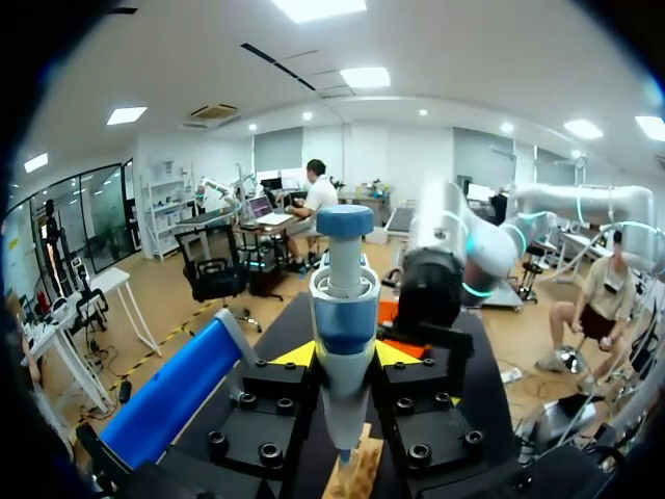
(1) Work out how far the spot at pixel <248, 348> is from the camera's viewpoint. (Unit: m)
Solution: It's 0.293m away.
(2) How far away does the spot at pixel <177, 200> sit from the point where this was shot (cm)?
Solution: 356.8cm.
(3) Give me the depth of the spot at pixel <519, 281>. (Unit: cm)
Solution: Roughly 239.1cm from the viewpoint.
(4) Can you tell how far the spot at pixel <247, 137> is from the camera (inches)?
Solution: Approximately 208.2in.
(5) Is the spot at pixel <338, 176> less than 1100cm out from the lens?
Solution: yes
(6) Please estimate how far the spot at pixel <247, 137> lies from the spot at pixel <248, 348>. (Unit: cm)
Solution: Around 674.8cm.
